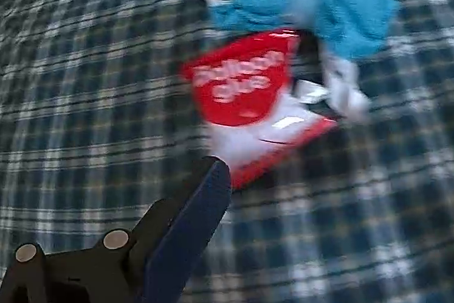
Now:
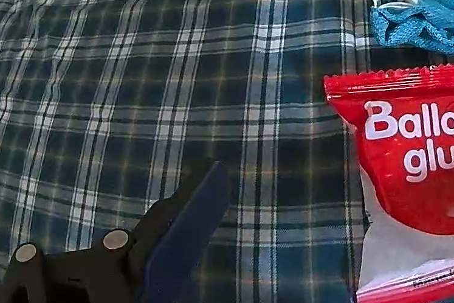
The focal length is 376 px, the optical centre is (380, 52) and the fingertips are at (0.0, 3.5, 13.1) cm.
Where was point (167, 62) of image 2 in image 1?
[103, 64]
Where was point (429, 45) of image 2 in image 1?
[253, 27]
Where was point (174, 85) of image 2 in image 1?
[107, 77]
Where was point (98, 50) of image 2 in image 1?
[60, 64]
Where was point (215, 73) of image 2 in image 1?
[132, 65]
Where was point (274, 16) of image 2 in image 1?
[168, 26]
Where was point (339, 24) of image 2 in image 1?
[205, 24]
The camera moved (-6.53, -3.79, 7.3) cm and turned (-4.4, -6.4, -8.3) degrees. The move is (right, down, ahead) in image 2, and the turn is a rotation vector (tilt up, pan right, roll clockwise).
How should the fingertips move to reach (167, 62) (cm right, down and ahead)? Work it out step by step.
Same point in image 1: (103, 64)
Lens distortion: too large to triangulate
Depth ≈ 14.7 cm
Right of the camera ≈ -9.4 cm
Down from the camera ≈ 0.4 cm
Offset = (right, down, depth) − fingertips = (-9.4, 0.4, 14.7) − (0.0, 3.5, 13.1) = (-9.4, -3.1, 1.6) cm
Between the fingers? no
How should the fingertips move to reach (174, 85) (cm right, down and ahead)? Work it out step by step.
Same point in image 1: (107, 77)
Lens distortion: too large to triangulate
Depth ≈ 14.1 cm
Right of the camera ≈ -8.7 cm
Down from the camera ≈ 1.4 cm
Offset = (right, down, depth) − fingertips = (-8.7, 1.4, 14.1) − (0.0, 3.5, 13.1) = (-8.7, -2.1, 1.0) cm
Between the fingers? no
